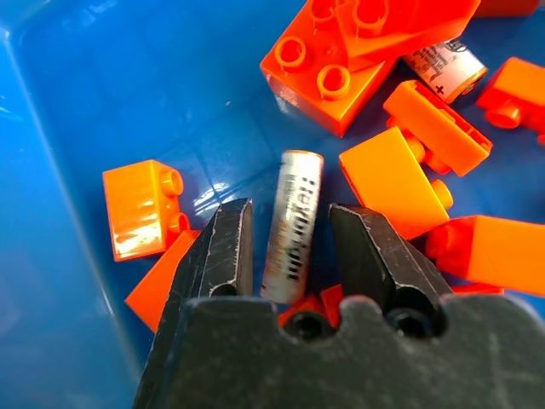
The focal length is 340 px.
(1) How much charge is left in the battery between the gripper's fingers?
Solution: I can't tell its remaining charge from a photo.
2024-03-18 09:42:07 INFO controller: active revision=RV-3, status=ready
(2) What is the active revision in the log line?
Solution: RV-3
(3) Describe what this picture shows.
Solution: A dark two-fingered gripper reaches into a blue plastic bin holding orange and red toy bricks and a couple of small cylindrical batteries.
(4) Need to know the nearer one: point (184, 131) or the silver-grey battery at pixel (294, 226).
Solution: silver-grey battery at pixel (294, 226)
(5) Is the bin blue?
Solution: Yes, the bin is blue.
